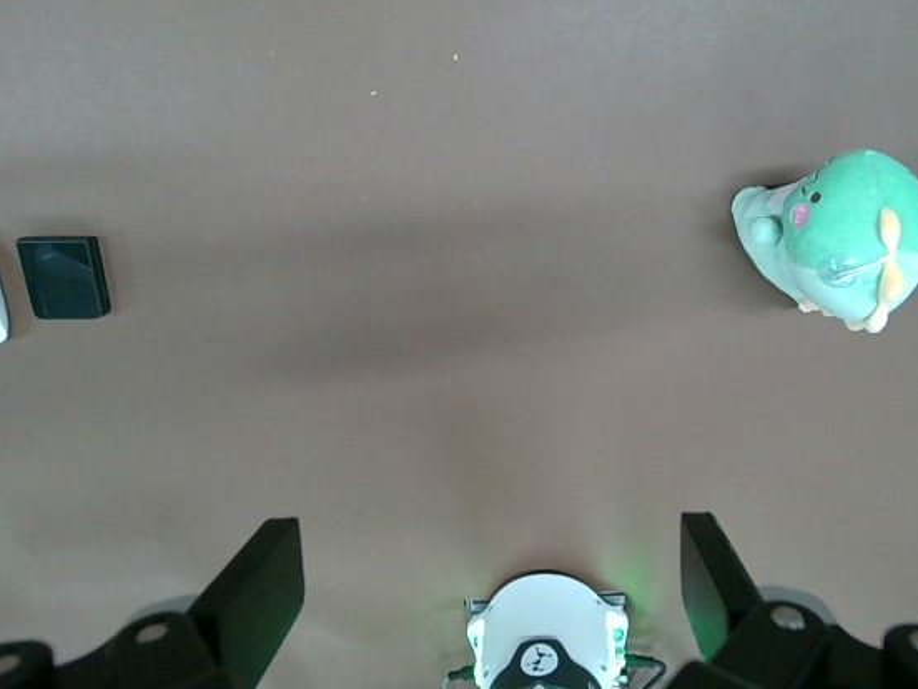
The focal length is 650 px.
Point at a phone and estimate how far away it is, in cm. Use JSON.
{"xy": [65, 277], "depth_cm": 63.8}
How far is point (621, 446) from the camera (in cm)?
68.9
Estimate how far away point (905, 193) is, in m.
0.437
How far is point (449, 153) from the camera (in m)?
0.607
